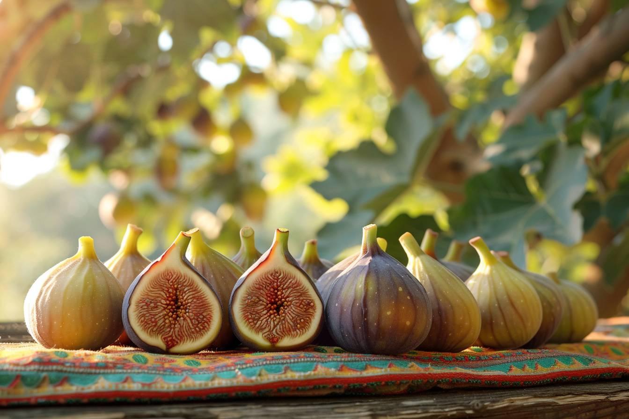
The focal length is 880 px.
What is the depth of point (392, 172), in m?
0.844
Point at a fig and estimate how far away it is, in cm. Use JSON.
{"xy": [376, 303], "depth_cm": 39.4}
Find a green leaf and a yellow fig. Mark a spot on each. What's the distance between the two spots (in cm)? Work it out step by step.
Green leaf: at (374, 173), depth: about 84.4 cm
Yellow fig: at (443, 301), depth: about 42.7 cm
Gap in the image plane: about 8.0 cm
Depth gap = 84.4 - 42.7 = 41.7 cm
Total distance = sqrt(gap in the image plane^2 + depth gap^2) = sqrt(8.0^2 + 41.7^2) = 42.5 cm
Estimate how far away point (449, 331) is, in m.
0.429
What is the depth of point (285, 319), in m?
0.420
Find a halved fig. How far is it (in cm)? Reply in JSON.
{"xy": [172, 305], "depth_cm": 41.5}
